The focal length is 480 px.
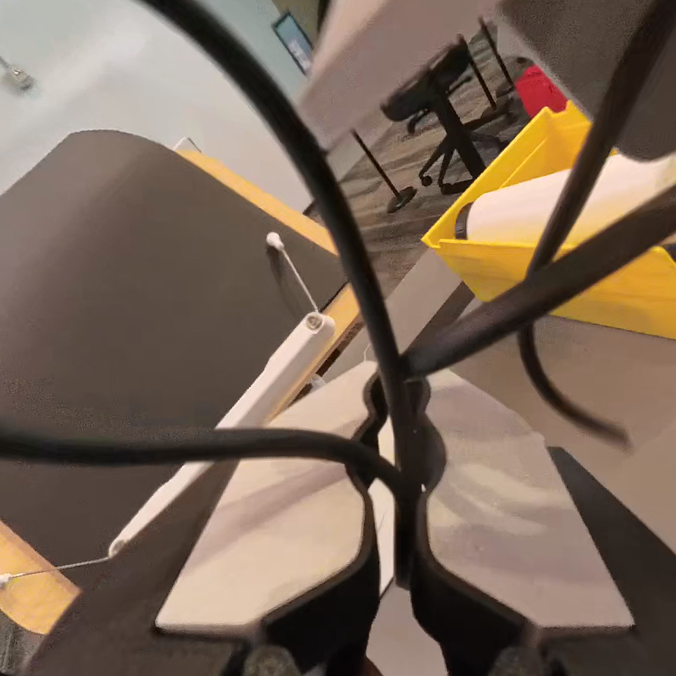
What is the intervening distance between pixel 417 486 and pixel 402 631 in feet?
0.95

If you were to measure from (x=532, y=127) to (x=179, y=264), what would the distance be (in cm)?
40.7

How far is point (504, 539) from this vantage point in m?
0.07

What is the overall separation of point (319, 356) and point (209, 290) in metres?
0.10

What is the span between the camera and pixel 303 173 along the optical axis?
73 mm

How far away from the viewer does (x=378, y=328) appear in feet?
0.28

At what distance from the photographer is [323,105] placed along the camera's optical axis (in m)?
0.05

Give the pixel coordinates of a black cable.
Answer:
[139,446]

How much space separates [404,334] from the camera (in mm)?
620

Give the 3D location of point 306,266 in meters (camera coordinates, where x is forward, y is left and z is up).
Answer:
(0.388, 0.021, 0.052)

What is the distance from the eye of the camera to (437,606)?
0.209ft

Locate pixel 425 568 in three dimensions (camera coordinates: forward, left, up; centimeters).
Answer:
(6.6, -1.3, -3.5)

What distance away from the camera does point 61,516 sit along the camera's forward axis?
0.32m

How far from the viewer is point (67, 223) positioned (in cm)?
45.1
